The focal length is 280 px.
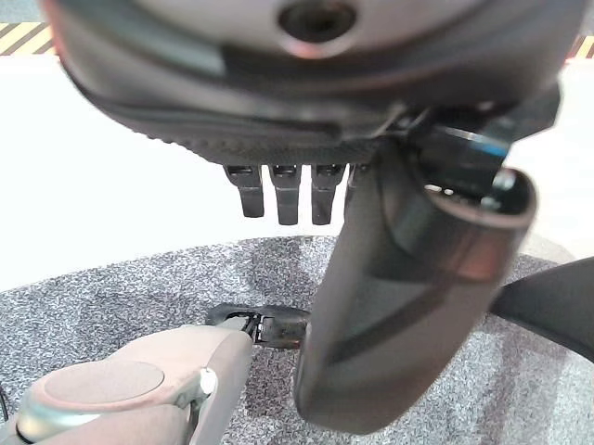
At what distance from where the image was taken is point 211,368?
0.617ft

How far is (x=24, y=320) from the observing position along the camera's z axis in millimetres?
414

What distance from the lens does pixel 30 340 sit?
412 millimetres

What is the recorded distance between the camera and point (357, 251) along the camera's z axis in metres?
0.066

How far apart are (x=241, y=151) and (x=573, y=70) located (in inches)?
37.70

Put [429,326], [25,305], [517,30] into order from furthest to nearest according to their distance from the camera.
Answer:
1. [25,305]
2. [429,326]
3. [517,30]

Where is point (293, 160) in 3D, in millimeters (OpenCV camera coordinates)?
(-5, -21, 82)

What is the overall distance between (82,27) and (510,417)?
741 mm

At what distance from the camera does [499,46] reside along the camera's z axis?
45 mm

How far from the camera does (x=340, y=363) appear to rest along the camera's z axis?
3.04 inches

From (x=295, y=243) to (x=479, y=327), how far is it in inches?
15.45

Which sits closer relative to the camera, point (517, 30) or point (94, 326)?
point (517, 30)

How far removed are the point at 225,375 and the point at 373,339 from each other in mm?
166

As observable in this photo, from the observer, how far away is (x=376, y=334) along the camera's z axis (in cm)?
6.8

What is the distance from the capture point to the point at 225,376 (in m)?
0.197

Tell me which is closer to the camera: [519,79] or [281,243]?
[519,79]

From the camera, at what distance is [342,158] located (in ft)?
0.253

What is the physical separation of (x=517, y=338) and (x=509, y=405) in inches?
4.91

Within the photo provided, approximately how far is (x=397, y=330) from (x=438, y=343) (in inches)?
0.40

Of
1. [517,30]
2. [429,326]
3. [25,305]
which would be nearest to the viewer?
[517,30]

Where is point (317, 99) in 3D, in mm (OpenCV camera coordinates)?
(1, -25, 53)

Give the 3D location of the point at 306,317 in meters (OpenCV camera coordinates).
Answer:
(-0.007, 0.136, 0.453)
